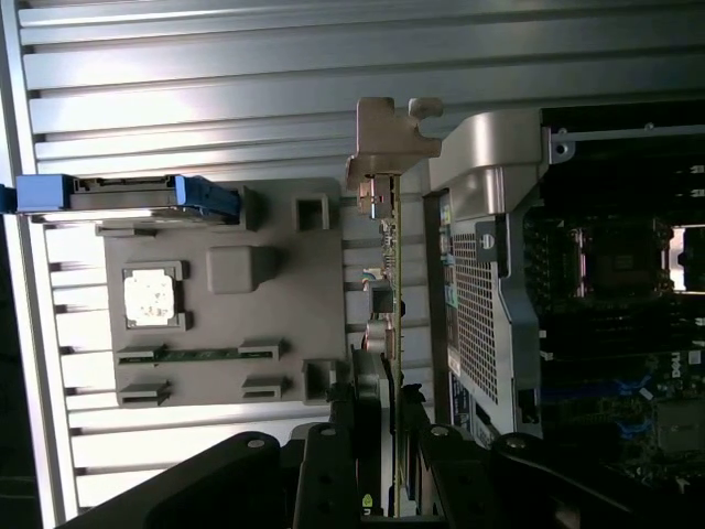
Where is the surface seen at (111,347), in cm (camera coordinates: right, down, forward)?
(-23.0, 7.5, 41.3)

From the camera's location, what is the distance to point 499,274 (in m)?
0.259

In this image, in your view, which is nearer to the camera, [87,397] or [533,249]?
[533,249]

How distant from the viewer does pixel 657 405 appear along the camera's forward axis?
1.323 ft

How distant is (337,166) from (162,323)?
215 mm

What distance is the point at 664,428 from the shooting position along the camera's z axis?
40.2 centimetres

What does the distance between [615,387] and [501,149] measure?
289mm

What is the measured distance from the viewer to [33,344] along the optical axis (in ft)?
1.348

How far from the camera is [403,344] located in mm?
415

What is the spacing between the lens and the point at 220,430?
420 millimetres

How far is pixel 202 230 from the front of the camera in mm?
400

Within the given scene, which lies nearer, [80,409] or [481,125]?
[481,125]

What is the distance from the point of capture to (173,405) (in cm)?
41.0

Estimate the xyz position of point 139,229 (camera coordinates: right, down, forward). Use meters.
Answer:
(-0.182, -0.034, 0.370)

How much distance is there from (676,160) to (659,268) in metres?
0.098

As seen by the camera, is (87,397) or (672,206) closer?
(672,206)

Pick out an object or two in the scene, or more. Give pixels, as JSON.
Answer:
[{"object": "gpu", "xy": [389, 255]}]

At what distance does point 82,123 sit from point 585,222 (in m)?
0.473
